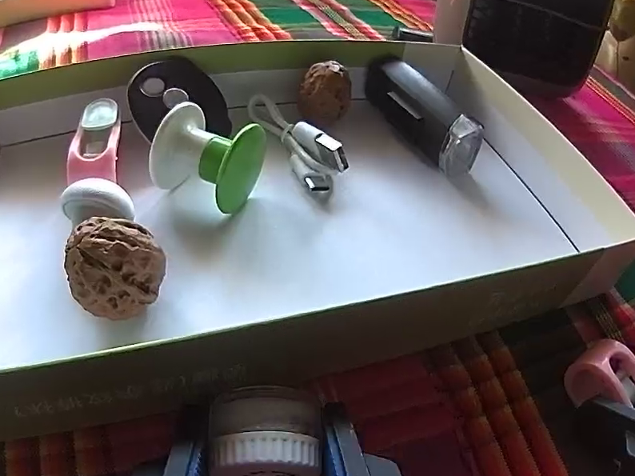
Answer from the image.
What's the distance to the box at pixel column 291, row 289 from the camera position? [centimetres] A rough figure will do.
16

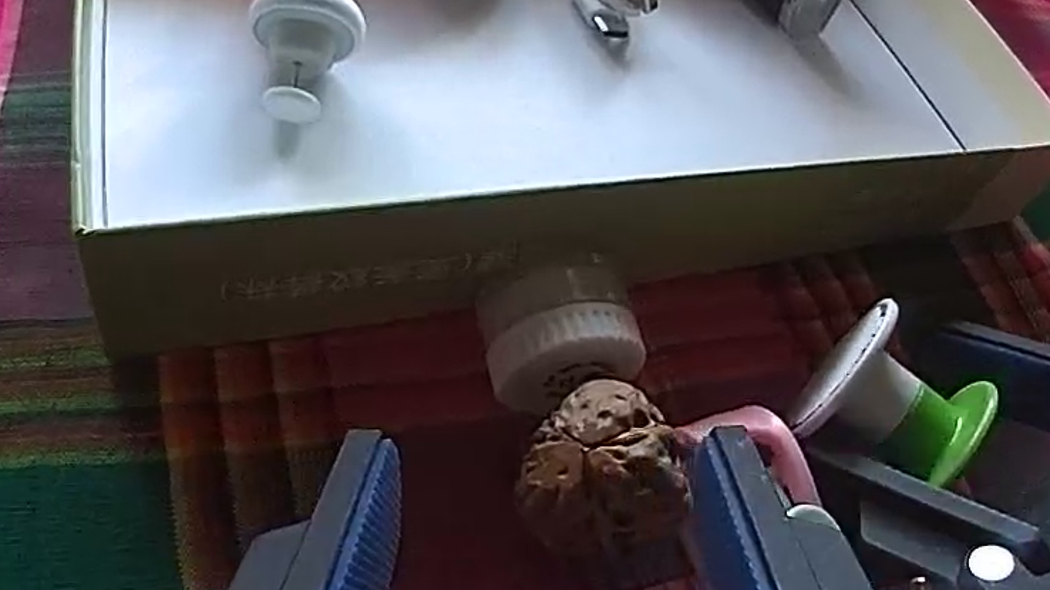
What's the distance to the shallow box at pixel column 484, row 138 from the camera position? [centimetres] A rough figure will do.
19

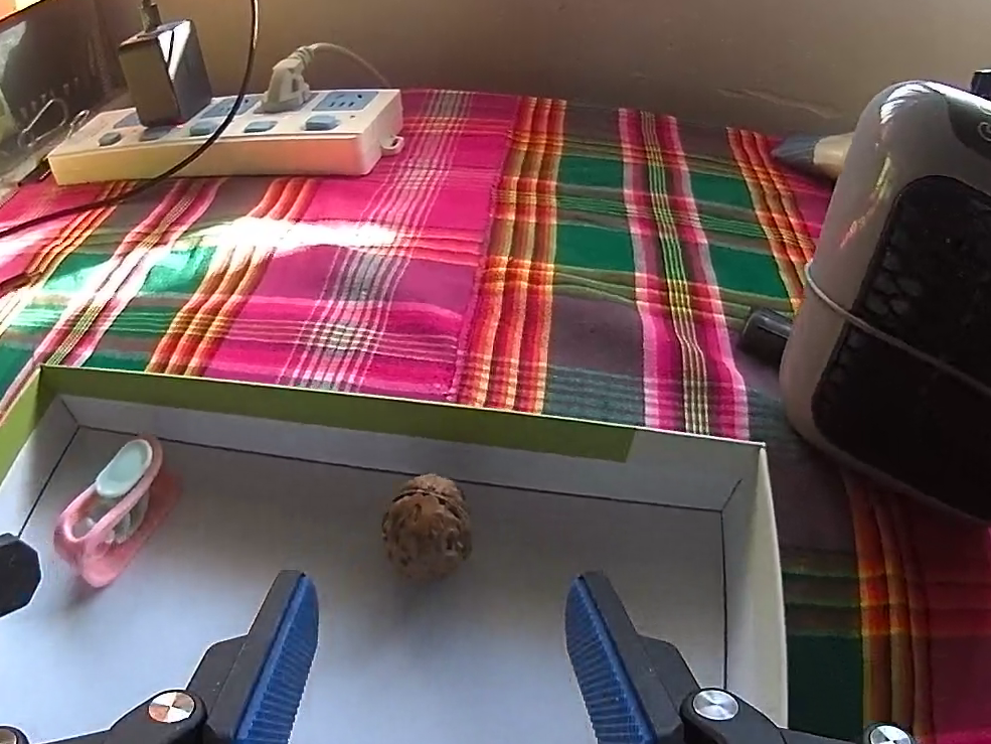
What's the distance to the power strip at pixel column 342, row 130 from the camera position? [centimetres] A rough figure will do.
31

